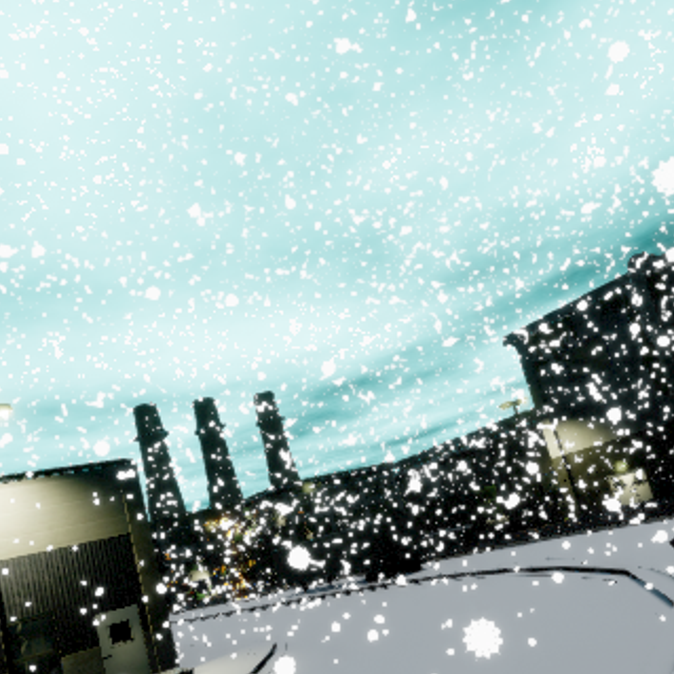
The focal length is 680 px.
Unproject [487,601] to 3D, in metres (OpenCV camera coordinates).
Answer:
(5.09, 9.08, 21.89)

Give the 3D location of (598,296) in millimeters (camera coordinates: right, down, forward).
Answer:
(19063, -2488, 49516)

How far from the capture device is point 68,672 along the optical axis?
21.0 m

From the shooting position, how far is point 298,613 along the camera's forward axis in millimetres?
36292

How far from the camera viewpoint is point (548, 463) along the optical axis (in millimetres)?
56133

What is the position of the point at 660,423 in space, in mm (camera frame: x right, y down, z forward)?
(22725, 6422, 46703)

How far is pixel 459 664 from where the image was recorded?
13854 millimetres

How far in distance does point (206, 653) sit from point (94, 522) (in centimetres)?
775

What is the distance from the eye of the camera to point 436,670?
546 inches

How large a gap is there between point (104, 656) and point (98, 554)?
3.41 m

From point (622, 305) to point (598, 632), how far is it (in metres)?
39.7

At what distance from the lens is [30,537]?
871 inches

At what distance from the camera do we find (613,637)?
12.7 m

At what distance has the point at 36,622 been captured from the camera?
21.3m

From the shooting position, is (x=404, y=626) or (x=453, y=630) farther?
(x=404, y=626)

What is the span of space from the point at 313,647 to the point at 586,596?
9.39m

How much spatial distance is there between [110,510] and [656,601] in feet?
59.0

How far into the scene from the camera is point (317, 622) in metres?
29.3

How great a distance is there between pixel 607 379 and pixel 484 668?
134 feet
